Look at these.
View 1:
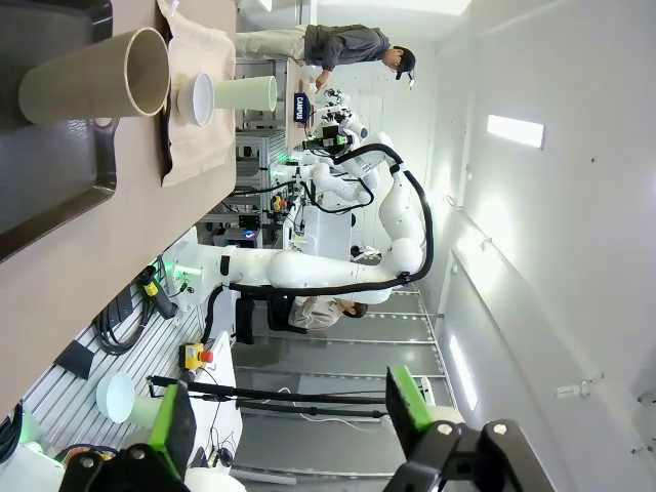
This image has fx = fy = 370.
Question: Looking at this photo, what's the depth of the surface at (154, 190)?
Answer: Looking through the camera, the surface at (154, 190) is about 637mm away.

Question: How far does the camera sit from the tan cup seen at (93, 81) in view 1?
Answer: The distance from the camera to the tan cup seen at (93, 81) in view 1 comes out to 259mm.

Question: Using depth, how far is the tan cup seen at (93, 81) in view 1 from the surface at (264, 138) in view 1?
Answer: The segment joining the tan cup seen at (93, 81) in view 1 and the surface at (264, 138) in view 1 has a length of 2134mm.

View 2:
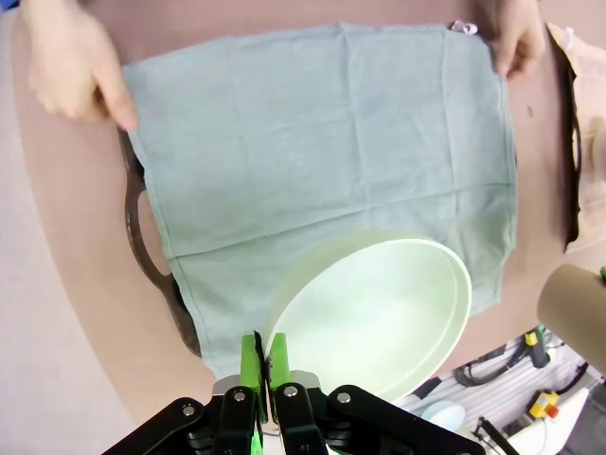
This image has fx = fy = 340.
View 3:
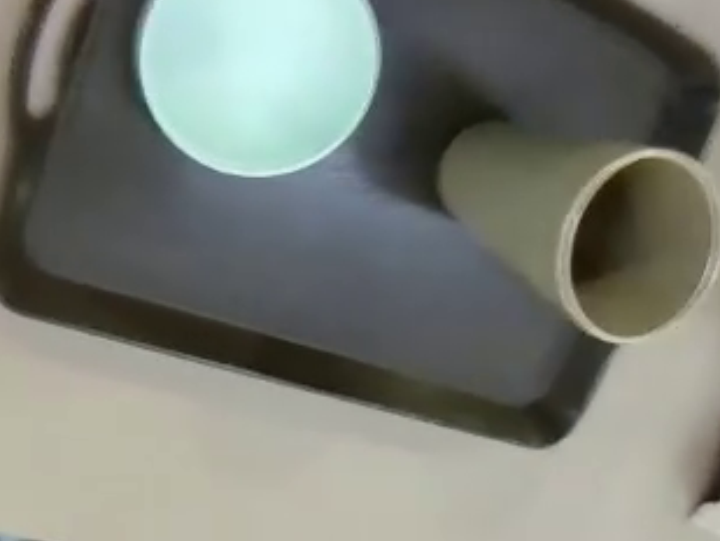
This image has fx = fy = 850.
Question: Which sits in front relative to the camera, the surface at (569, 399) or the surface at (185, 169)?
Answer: Between the surface at (569, 399) and the surface at (185, 169), the lens is nearest to the surface at (185, 169).

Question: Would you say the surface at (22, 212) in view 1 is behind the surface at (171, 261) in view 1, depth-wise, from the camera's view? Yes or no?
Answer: no

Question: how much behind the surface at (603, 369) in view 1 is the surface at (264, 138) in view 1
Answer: The surface at (264, 138) in view 1 sits deeper in the scene than the surface at (603, 369) in view 1, by 825mm.

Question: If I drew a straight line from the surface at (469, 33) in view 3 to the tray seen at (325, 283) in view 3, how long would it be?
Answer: The surface at (469, 33) in view 3 and the tray seen at (325, 283) in view 3 sit about 169mm from each other.

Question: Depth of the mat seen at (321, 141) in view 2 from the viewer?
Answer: The depth of the mat seen at (321, 141) in view 2 is 324mm.

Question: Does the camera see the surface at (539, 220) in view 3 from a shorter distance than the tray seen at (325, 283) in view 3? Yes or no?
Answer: yes

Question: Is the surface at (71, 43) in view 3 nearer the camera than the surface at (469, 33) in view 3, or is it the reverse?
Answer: Looking at the surface at (71, 43) in view 3 and the surface at (469, 33) in view 3, what sits nearer the lens is the surface at (71, 43) in view 3.

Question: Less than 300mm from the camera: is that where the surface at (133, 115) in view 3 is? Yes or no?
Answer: no

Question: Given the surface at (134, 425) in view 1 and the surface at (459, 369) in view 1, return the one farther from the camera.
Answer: Between the surface at (459, 369) in view 1 and the surface at (134, 425) in view 1, the one that lies farther from the camera is the surface at (459, 369) in view 1.

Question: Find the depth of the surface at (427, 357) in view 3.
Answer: From where the picture was taken, the surface at (427, 357) in view 3 is about 533mm away.

